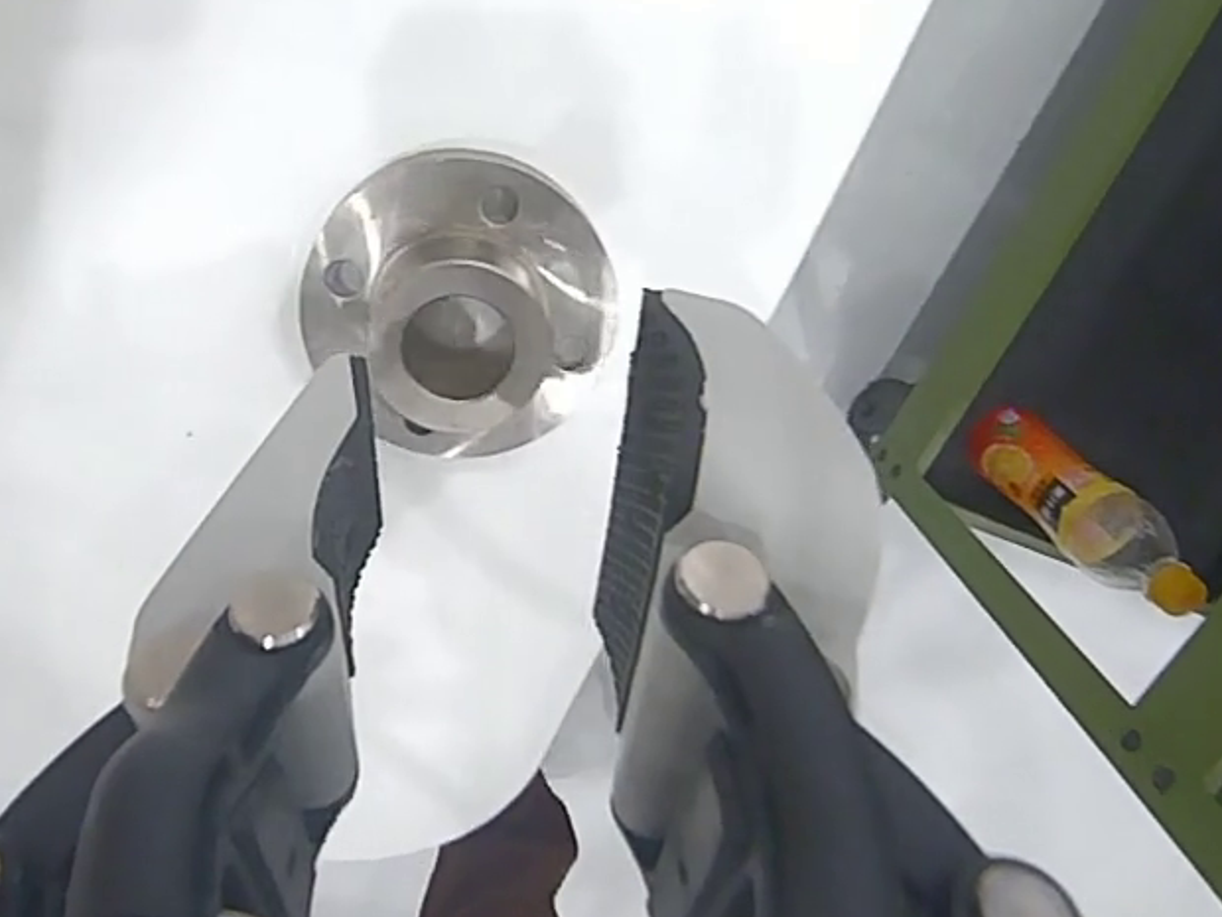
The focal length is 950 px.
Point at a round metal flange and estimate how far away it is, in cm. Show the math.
Pixel: (460, 265)
Opposite edges: (355, 189), (565, 411)
Size in the image = √((565 - 355)² + (411 - 189)²) = 306 px
Real size ≈ 5.4 cm
Depth = focal length · real size / size in the image = 950 · 5.4 / 306 = 16.8 cm
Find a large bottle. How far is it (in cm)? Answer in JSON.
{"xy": [1108, 533], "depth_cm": 63.5}
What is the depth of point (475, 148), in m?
0.162
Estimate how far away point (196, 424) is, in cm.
18.3
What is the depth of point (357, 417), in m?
0.116
